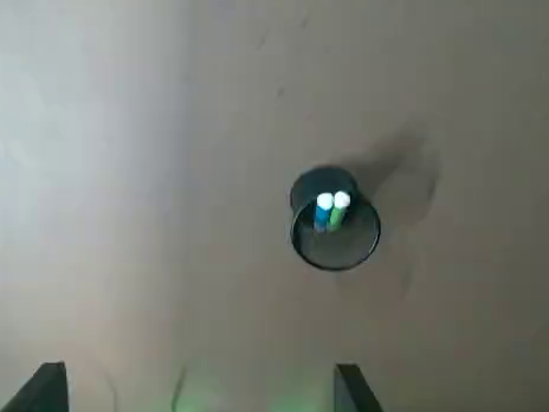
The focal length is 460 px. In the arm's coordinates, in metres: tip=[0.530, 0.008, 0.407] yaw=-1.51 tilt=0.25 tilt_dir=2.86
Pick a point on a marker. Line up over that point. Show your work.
Marker: pixel (325, 199)
Where the gripper would land: (250, 136)
Offset right in the picture ≈ 0.078 m
Offset up in the picture ≈ -0.045 m
Picture right, in the arm's axes = (cos(yaw), sin(yaw)) = (cos(-1.51), sin(-1.51)) = (0.061, -0.998)
Picture up, in the arm's axes = (-sin(yaw), cos(yaw)) = (0.998, 0.061)
Move = offset right × picture right + offset up × picture up = 0.078 × (0.061, -0.998) + (-0.045) × (0.998, 0.061) = (-0.040, -0.081) m
New position = tip + move = (0.530, 0.008) + (-0.040, -0.081) = (0.490, -0.073) m
Length of the move = √((-0.040)² + (-0.081)²) = 0.090 m
Already lined up (within 0.02 m)? 0.090 ≥ 0.02, so no
